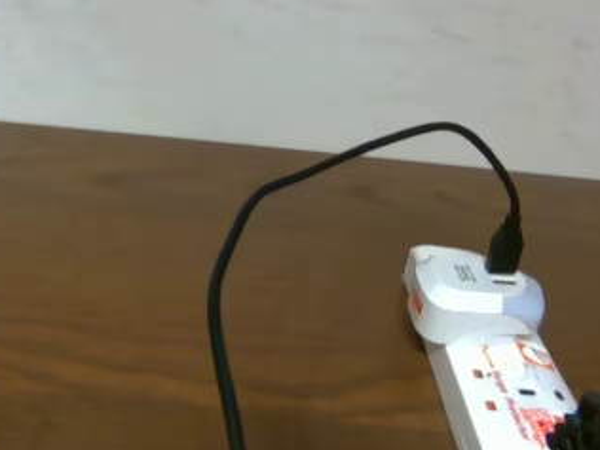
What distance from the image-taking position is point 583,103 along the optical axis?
0.621m

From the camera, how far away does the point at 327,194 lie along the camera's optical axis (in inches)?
21.60

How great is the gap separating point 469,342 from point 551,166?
365 mm

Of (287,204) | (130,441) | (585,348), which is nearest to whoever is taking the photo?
(130,441)

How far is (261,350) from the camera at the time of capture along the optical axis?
36.3 cm

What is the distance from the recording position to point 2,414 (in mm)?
296

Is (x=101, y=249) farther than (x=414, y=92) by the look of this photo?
No

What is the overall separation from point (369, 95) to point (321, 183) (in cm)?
10.9

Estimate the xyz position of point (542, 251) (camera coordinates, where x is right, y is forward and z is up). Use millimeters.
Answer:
(191, 510, -21)

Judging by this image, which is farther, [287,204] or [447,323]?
[287,204]

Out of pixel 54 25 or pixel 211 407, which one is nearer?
pixel 211 407

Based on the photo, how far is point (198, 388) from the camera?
0.330 m

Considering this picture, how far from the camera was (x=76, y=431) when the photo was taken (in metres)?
0.293

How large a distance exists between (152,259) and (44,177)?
15.7 centimetres

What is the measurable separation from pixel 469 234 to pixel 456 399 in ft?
0.701

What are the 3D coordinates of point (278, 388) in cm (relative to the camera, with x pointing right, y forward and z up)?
(-1.3, 33.9, -9.0)

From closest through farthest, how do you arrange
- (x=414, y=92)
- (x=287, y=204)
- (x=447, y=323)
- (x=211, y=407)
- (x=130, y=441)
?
(x=130, y=441), (x=211, y=407), (x=447, y=323), (x=287, y=204), (x=414, y=92)

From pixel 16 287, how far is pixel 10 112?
0.285 meters

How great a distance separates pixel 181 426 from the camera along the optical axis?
1.006 feet

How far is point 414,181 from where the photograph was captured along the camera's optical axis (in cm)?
59.4

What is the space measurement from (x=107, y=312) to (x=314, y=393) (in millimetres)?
137

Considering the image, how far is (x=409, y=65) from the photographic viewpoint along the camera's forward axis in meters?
0.597

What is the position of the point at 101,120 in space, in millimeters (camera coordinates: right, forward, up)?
(-202, 610, 106)
